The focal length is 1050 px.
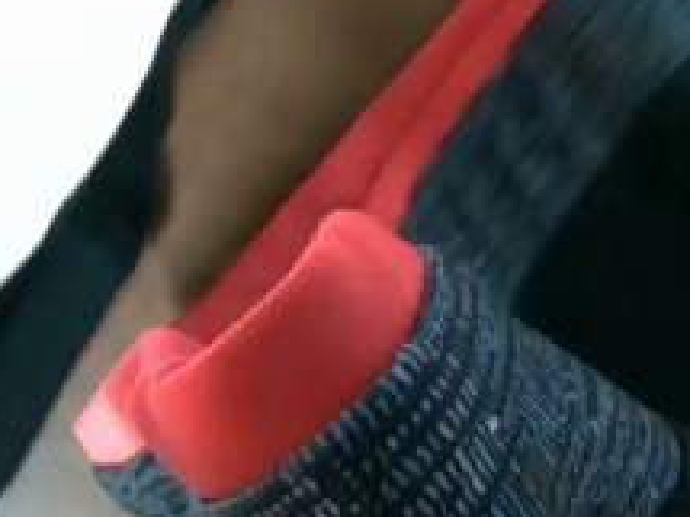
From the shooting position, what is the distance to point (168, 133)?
0.826 ft

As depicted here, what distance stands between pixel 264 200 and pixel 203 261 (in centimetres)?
2.0

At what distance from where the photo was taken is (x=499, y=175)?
258 mm

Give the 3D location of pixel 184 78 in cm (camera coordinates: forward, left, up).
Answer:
(25.3, 3.6, 4.2)

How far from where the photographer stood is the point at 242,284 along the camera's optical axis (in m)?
0.251

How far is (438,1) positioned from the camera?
26.2 centimetres

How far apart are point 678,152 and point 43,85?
15.8cm

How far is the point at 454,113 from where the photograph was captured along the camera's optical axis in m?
0.256

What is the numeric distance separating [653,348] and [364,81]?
0.100 metres

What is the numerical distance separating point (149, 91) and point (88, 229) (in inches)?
1.59

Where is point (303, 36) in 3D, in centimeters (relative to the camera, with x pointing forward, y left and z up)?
(25.7, 0.9, 5.3)

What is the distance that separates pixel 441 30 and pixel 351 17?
0.022 metres

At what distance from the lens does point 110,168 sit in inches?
8.94

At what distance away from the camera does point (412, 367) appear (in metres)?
0.092

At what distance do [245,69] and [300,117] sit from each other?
0.017 metres

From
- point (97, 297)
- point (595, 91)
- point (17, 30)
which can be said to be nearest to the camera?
point (17, 30)

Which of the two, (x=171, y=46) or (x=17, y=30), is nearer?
(x=17, y=30)

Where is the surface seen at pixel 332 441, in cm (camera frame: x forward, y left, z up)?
(9.3, 0.1, -1.6)

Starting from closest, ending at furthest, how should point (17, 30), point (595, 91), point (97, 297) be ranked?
1. point (17, 30)
2. point (97, 297)
3. point (595, 91)

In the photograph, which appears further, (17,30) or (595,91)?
(595,91)

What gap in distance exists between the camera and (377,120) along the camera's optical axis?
10.12 inches

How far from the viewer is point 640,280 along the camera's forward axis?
264mm
